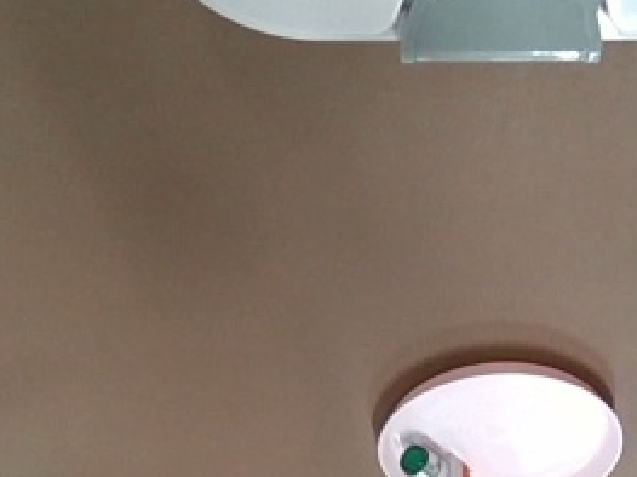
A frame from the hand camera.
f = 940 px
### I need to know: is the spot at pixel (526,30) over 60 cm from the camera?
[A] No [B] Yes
A

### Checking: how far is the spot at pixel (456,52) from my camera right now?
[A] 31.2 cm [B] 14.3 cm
A

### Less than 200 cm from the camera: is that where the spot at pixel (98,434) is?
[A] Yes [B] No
A

